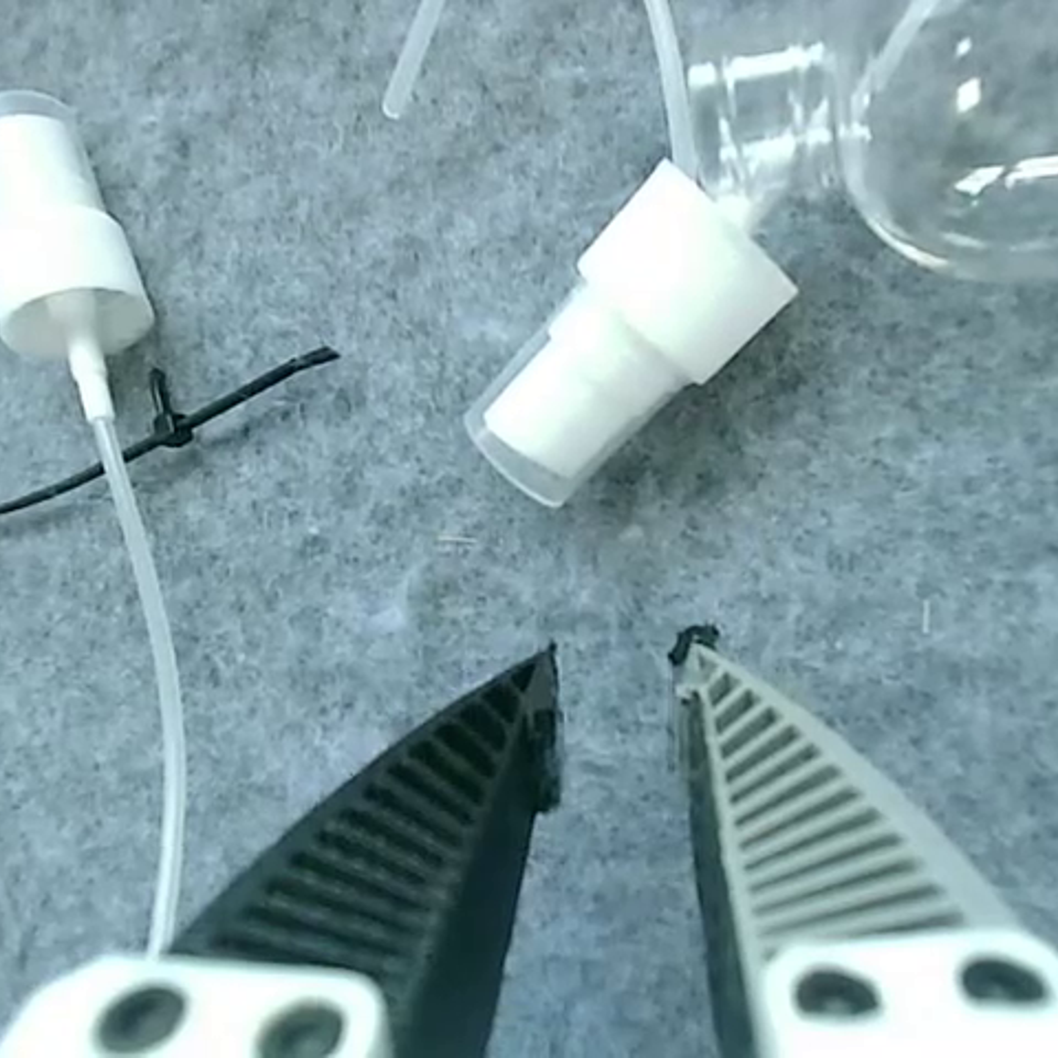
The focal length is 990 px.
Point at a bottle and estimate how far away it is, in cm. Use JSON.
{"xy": [1008, 137], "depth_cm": 11.5}
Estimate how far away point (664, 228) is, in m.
0.114
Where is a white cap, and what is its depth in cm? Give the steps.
Position in the image: (675, 292)
Endpoints: (494, 463), (733, 225)
Apparent span = sqrt((733 - 494)**2 + (463 - 225)**2) = 337 px
Physical span ~ 4.1 cm
Depth = focal length * physical span / apparent span = 990 * 4.1 / 337 = 12.0 cm
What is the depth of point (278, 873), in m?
0.093
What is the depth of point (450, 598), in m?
0.150
